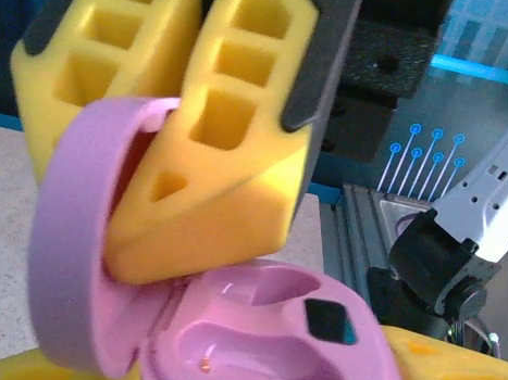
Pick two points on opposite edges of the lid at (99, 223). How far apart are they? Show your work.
True size ≈ 3.7 cm
Edge pixels: (90, 370), (107, 99)
Size in the image = √((107 − 90)² + (370 − 99)²) = 272 px
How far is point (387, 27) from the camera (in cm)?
11.2
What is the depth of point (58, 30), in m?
0.078
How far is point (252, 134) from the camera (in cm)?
6.9
